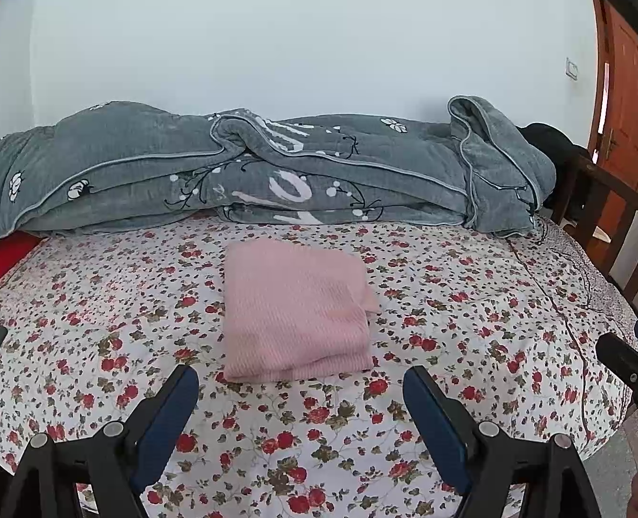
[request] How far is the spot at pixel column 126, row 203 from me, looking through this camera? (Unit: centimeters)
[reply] 55.5 centimeters
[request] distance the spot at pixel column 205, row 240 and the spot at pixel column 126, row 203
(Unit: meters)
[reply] 0.217 meters
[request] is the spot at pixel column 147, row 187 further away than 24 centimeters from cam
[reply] Yes
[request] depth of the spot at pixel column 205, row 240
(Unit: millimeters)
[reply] 591 millimeters
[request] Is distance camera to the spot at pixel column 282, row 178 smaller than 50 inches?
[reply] Yes
